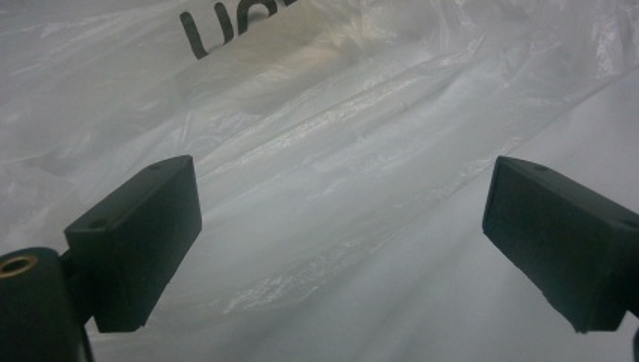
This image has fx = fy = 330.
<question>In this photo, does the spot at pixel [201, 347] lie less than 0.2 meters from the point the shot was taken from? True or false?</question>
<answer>true</answer>
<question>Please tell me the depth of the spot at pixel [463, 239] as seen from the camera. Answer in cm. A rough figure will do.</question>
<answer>13 centimeters</answer>
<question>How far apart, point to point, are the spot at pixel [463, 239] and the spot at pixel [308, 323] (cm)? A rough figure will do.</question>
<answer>7 centimeters</answer>
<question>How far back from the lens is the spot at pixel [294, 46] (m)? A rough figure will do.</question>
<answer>0.23 meters</answer>
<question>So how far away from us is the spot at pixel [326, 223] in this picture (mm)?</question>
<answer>139 millimeters</answer>
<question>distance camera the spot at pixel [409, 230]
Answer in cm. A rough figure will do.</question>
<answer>13 centimeters</answer>
